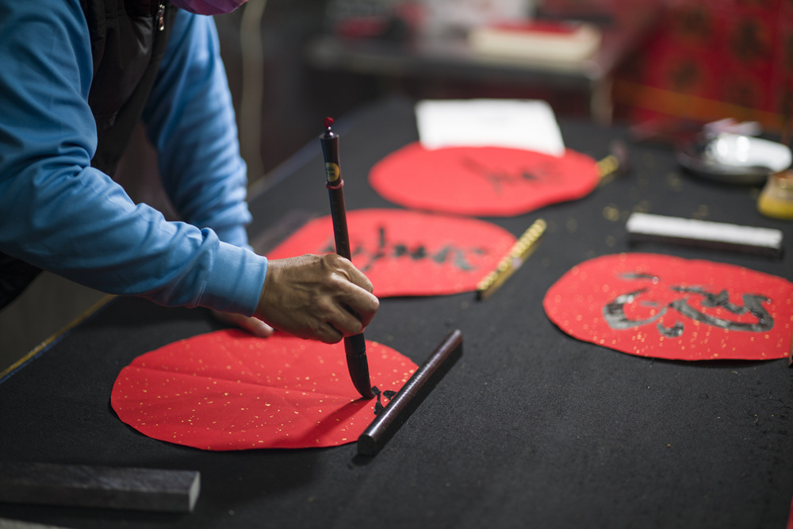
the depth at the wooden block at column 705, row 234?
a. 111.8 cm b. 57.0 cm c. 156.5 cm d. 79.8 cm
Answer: c
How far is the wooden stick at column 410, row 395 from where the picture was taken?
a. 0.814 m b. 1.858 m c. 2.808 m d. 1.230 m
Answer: d
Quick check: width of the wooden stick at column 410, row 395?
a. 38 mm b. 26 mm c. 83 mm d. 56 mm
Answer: b
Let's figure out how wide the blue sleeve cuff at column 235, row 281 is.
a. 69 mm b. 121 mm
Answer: a
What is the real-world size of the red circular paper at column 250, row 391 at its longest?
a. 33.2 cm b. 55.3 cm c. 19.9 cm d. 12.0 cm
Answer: a
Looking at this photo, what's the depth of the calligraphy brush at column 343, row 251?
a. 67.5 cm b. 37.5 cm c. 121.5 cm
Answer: c
